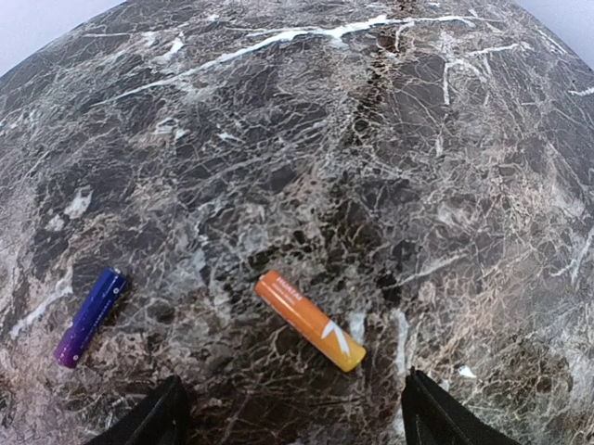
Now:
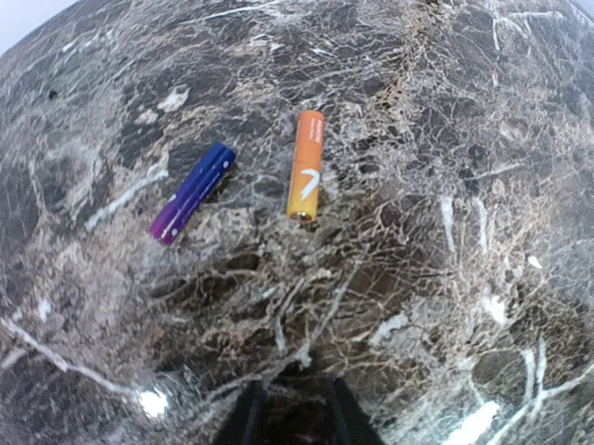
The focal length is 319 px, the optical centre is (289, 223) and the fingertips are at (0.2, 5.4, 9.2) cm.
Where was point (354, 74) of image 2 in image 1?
[261, 165]
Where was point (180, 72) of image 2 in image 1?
[86, 170]
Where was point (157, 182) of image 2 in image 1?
[63, 298]
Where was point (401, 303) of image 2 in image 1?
[297, 431]
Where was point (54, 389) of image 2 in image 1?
out of view
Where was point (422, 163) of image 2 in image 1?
[331, 275]
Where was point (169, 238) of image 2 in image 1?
[71, 363]
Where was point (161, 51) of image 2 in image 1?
[71, 141]
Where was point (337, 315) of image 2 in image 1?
[229, 442]
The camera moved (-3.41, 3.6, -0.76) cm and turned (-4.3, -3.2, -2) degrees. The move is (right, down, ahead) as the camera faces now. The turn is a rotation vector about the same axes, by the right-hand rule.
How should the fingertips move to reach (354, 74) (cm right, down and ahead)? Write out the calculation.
Same point in image 1: (261, 165)
Lens distortion: too large to triangulate
Depth ~ 13.8 cm
Right of the camera ~ 3.1 cm
Down from the camera ~ -7.1 cm
Offset = (right, down, depth) - fingertips = (3.1, -7.1, 13.8) - (0.2, 5.4, 9.2) = (2.9, -12.5, 4.6) cm
Would the fingertips close on that exact spot? no
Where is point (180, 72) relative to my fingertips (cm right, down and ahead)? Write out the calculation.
Same point in image 1: (86, 170)
Lens distortion: too large to triangulate
Depth ~ 13.8 cm
Right of the camera ~ -5.3 cm
Down from the camera ~ -7.4 cm
Offset = (right, down, depth) - fingertips = (-5.3, -7.4, 13.8) - (0.2, 5.4, 9.2) = (-5.5, -12.8, 4.6) cm
Would the fingertips close on that exact spot? no
